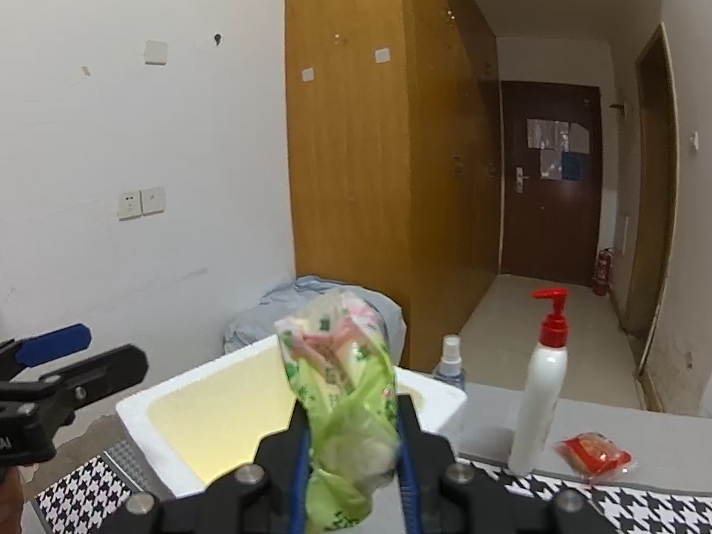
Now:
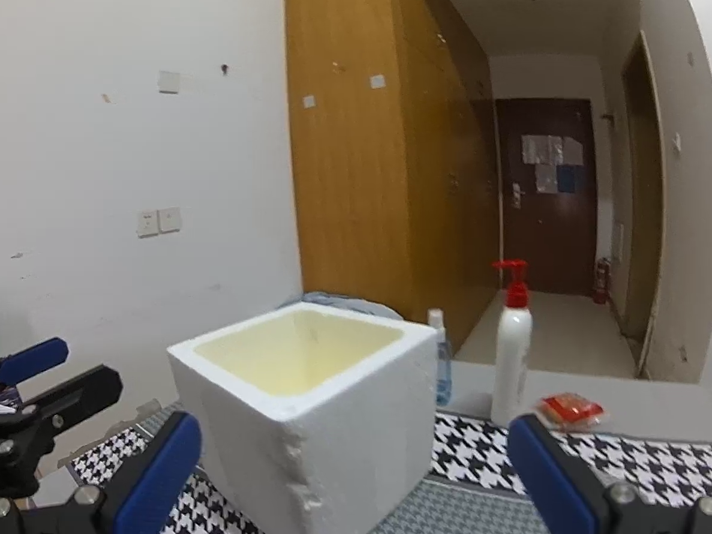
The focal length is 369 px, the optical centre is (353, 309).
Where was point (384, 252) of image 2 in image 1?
[382, 237]
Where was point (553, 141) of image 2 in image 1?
[560, 127]
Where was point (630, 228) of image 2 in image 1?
[635, 222]
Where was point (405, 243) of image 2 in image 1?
[405, 228]
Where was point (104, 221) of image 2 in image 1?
[81, 204]
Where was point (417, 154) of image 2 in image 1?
[421, 134]
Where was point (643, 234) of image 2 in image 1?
[649, 229]
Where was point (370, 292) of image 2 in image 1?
[367, 276]
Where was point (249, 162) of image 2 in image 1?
[240, 137]
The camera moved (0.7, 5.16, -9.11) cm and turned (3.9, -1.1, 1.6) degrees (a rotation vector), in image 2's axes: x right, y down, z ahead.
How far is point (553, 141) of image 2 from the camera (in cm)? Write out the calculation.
In image 1: (560, 127)
Lens distortion: too large to triangulate
Estimated depth ≈ 304.1 cm
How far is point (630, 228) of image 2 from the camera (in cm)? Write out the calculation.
In image 1: (635, 222)
Lens distortion: too large to triangulate
Estimated depth ≈ 217.3 cm
